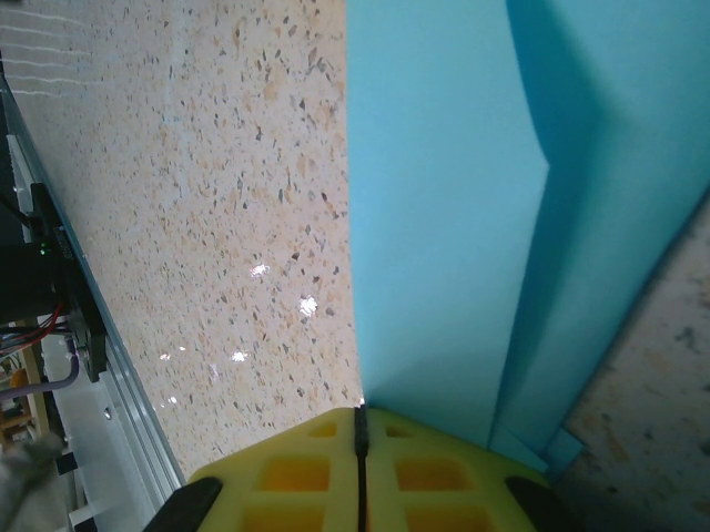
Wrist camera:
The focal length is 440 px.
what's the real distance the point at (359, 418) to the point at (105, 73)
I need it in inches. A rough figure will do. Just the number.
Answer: 8
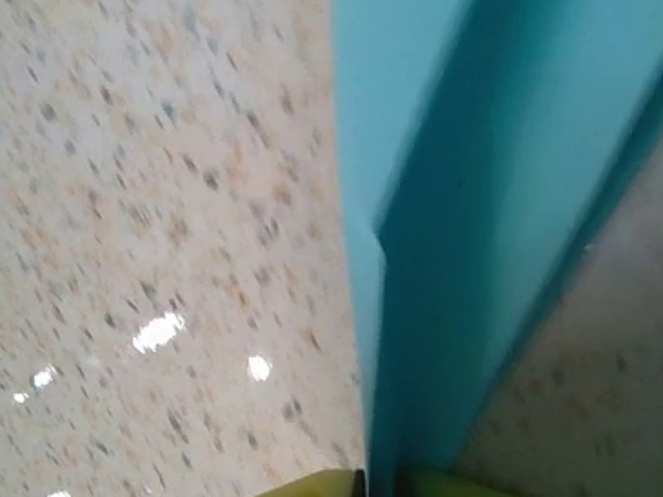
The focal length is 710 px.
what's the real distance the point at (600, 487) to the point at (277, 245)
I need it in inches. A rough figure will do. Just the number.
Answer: 2
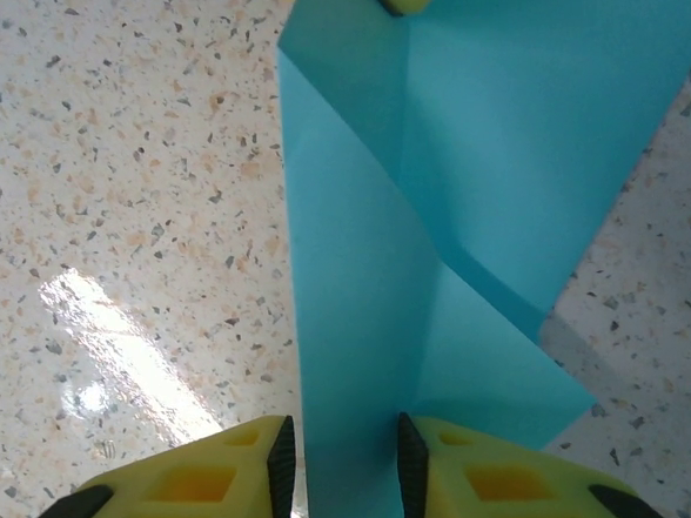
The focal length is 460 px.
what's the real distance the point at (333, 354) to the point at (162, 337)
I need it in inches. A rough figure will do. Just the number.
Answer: 2
